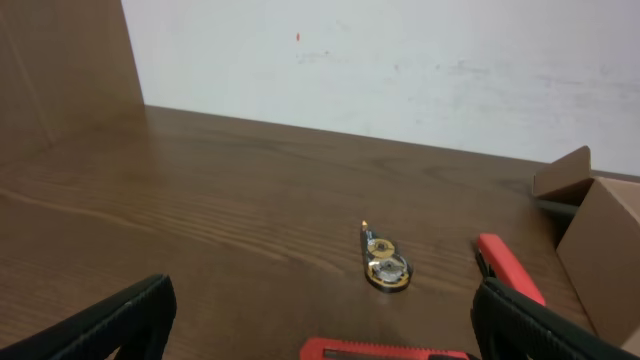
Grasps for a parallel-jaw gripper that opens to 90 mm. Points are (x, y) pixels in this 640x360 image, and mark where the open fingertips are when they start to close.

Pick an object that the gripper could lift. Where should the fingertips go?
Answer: [[351, 274], [399, 248]]

